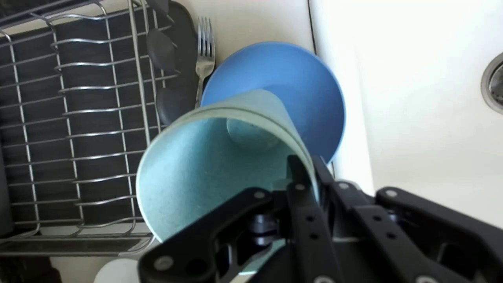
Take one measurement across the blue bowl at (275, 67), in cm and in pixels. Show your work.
Physical size ≈ 15.3 cm
Edges: (222, 63), (344, 118)
Size in the image = √((344 − 222)² + (118 − 63)²) = 134 px
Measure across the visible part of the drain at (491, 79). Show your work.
Physical size ≈ 8.0 cm
Edges: (491, 60), (491, 108)
Size in the image = 108 − 60 = 48 px
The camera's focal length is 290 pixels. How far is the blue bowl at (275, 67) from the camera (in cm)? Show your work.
Distance from the camera = focal length × physical size ÷ size in the image = 290 × 15.3 ÷ 134 = 33.1 cm
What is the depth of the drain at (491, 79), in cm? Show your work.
Distance from the camera = focal length × physical size ÷ size in the image = 290 × 8.0 ÷ 48 = 48.3 cm
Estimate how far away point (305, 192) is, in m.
0.124
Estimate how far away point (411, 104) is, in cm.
51.4
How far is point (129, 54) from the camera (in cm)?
38.7
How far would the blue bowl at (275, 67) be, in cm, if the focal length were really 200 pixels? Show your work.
Distance from the camera = focal length × physical size ÷ size in the image = 200 × 15.3 ÷ 134 = 22.8 cm
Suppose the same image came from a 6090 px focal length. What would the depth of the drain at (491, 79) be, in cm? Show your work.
Distance from the camera = focal length × physical size ÷ size in the image = 6090 × 8.0 ÷ 48 = 1015.0 cm
